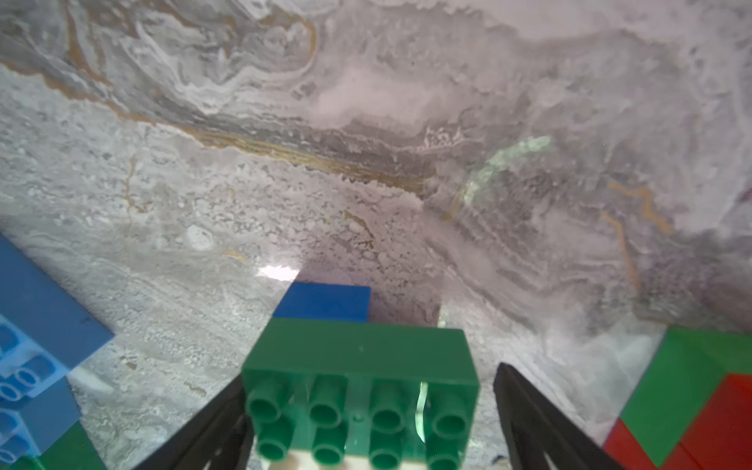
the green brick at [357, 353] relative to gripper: left by 0.6 cm; up by 2.5 cm; back by 1.0 cm
